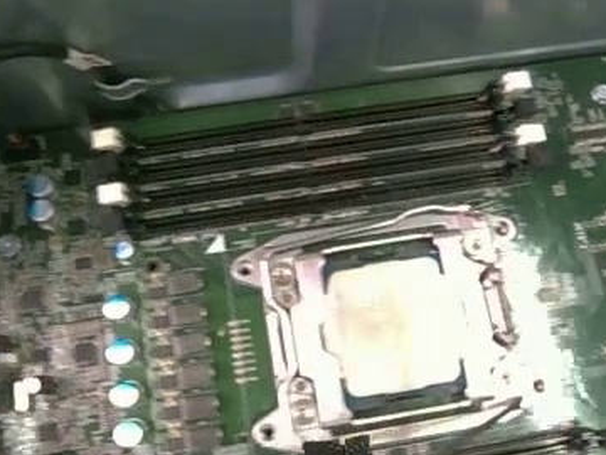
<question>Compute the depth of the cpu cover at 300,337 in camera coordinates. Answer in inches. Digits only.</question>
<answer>9.0</answer>
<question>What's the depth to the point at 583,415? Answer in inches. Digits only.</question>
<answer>9.1</answer>
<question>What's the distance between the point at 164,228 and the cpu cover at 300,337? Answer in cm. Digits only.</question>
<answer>6.1</answer>
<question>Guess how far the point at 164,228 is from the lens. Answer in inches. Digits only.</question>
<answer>9.3</answer>
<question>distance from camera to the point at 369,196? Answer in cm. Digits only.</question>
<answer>24.2</answer>
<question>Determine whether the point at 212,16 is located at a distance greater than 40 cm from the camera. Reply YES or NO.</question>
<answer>NO</answer>
